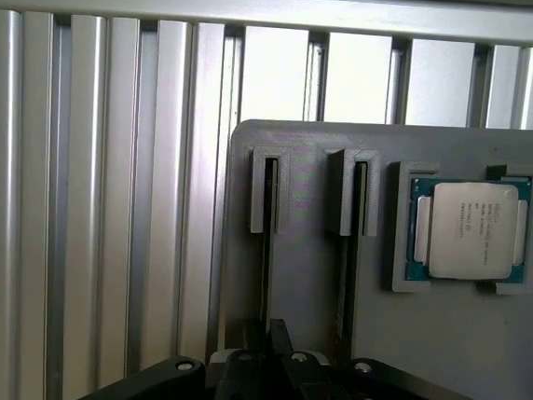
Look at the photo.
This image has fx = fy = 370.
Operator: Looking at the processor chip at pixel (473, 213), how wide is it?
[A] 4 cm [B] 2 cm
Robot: A
